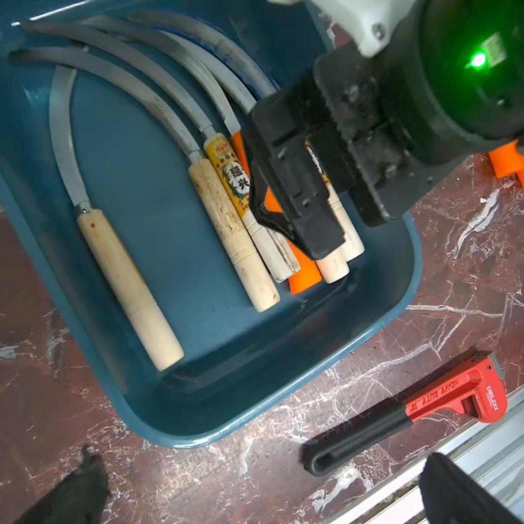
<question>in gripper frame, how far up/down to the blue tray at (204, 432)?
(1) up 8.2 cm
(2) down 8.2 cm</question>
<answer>(2) down 8.2 cm</answer>
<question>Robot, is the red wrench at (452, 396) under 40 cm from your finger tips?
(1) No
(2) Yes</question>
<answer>(2) Yes</answer>
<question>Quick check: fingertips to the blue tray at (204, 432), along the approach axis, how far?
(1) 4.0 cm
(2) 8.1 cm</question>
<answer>(2) 8.1 cm</answer>
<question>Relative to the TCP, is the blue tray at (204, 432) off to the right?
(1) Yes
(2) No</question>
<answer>(2) No</answer>
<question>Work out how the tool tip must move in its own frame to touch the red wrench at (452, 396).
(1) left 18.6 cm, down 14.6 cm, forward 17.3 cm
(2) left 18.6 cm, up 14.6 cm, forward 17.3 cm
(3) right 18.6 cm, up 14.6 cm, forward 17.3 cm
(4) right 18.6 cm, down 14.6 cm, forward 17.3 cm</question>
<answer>(4) right 18.6 cm, down 14.6 cm, forward 17.3 cm</answer>
